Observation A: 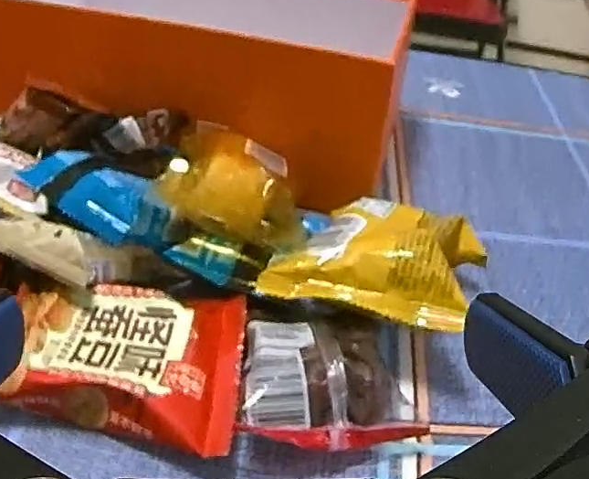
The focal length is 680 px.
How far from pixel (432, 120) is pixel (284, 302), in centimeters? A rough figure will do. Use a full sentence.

The real-world distance between pixel (284, 302) and pixel (432, 120) is approximately 29 cm.

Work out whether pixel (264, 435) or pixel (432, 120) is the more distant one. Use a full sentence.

In this photo, of pixel (264, 435) and pixel (432, 120), the more distant one is pixel (432, 120).

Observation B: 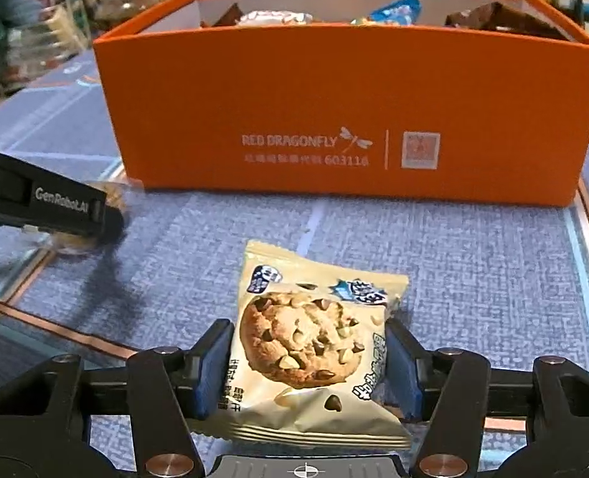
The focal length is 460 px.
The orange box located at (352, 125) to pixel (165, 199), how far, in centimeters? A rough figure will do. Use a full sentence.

From the orange box located at (352, 125) to pixel (165, 199) it is 13 cm.

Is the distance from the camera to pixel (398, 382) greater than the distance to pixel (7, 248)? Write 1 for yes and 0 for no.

0

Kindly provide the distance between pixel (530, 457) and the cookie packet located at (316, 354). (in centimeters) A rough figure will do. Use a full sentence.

The actual distance between pixel (530, 457) and the cookie packet located at (316, 354) is close to 7 cm.

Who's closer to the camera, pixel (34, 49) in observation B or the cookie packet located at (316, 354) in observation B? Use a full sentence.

Of pixel (34, 49) in observation B and the cookie packet located at (316, 354) in observation B, the lower depth value goes to the cookie packet located at (316, 354) in observation B.

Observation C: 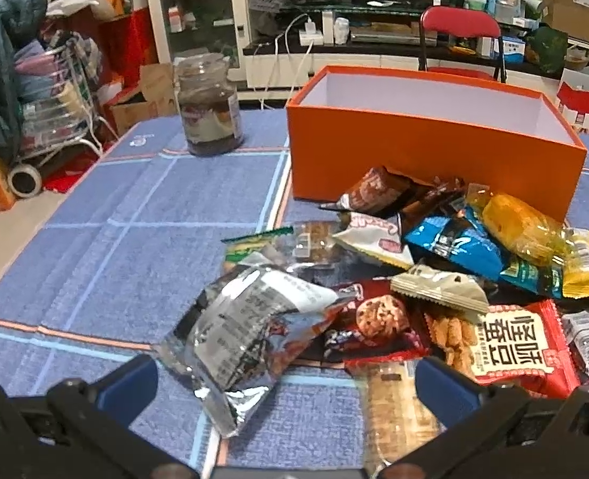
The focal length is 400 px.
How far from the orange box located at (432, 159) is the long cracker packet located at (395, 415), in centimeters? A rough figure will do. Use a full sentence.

A straight line from the long cracker packet located at (395, 415) to the orange box located at (432, 159) would be 23 cm long.

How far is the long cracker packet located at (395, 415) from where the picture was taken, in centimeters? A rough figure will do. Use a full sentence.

The z-distance from the camera to the long cracker packet located at (395, 415) is 20 cm.

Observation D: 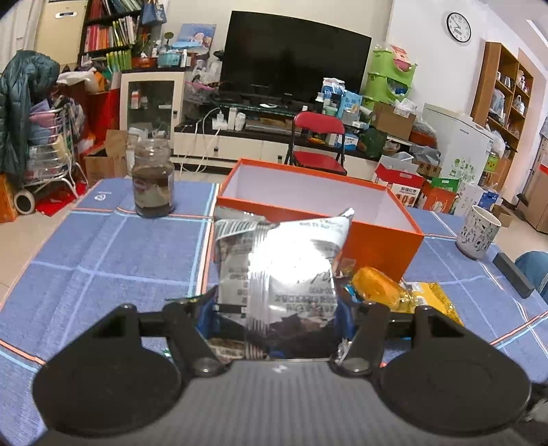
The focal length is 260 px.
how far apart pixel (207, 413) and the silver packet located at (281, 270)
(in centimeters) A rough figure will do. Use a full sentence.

Between pixel (207, 413) and the silver packet located at (281, 270), the distance is 9 cm.

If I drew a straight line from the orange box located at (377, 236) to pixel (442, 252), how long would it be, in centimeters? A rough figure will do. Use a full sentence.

The actual distance between the orange box located at (377, 236) and pixel (442, 252) is close to 31 cm.

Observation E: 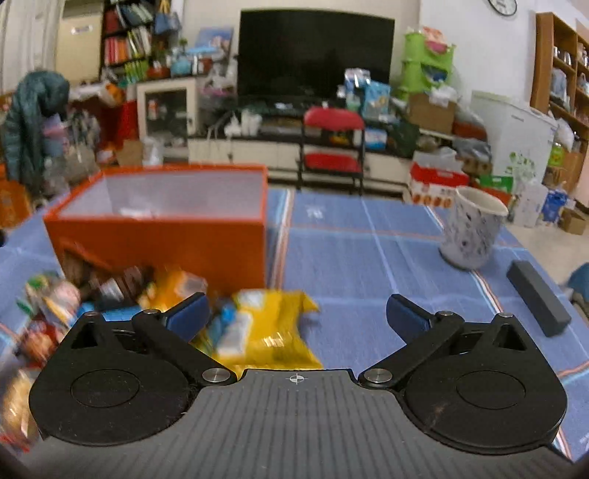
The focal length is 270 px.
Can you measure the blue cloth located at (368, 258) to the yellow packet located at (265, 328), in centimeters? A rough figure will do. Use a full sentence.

The segment joining the blue cloth located at (368, 258) and the yellow packet located at (265, 328) has a length of 23 cm.

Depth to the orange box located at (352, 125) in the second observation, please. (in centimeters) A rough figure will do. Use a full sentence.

The orange box located at (352, 125) in the second observation has a depth from the camera of 24 cm.

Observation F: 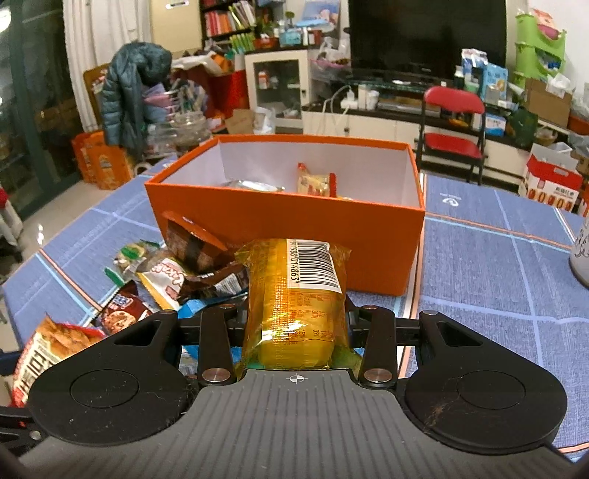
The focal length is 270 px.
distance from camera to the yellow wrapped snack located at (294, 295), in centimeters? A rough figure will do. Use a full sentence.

From the lens, the yellow wrapped snack located at (294, 295) is about 10 cm away.

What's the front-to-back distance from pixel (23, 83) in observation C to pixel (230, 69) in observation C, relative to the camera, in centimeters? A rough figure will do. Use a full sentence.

Measured from the camera, pixel (230, 69) in observation C sits behind pixel (23, 83) in observation C by 60 cm.

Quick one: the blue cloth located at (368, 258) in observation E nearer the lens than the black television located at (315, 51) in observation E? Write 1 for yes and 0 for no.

1

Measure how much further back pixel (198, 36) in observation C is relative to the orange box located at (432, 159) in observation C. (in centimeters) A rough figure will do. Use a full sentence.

Measured from the camera, pixel (198, 36) in observation C sits behind the orange box located at (432, 159) in observation C by 137 cm.

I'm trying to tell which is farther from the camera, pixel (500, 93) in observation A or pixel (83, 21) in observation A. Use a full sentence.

Between pixel (500, 93) in observation A and pixel (83, 21) in observation A, the object deeper in the scene is pixel (500, 93) in observation A.

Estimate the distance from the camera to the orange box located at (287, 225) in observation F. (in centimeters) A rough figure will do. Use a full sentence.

The camera is separated from the orange box located at (287, 225) in observation F by 24 cm.

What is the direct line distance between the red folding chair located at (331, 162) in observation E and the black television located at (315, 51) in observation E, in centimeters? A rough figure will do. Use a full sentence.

Measured point to point, the red folding chair located at (331, 162) in observation E and the black television located at (315, 51) in observation E are 87 cm apart.

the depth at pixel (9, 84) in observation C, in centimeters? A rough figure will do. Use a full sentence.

From the lens, pixel (9, 84) in observation C is about 102 cm away.

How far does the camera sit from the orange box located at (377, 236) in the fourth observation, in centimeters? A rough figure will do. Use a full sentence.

The distance between the camera and the orange box located at (377, 236) in the fourth observation comes out to 32 cm.

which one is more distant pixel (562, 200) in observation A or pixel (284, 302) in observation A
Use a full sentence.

Comparing pixel (284, 302) in observation A and pixel (562, 200) in observation A, the more distant object is pixel (562, 200) in observation A.

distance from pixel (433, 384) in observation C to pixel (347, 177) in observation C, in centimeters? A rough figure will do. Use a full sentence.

Between pixel (433, 384) in observation C and pixel (347, 177) in observation C, the distance is 29 cm.

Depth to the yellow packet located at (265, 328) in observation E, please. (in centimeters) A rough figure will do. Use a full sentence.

Along the camera's viewing axis, the yellow packet located at (265, 328) in observation E is 22 cm out.

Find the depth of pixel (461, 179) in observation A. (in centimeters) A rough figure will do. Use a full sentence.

Relative to the camera, pixel (461, 179) in observation A sits at a depth of 47 cm.

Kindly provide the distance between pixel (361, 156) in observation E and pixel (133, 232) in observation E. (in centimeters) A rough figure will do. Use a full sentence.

The Euclidean distance from pixel (361, 156) in observation E to pixel (133, 232) in observation E measures 126 cm.

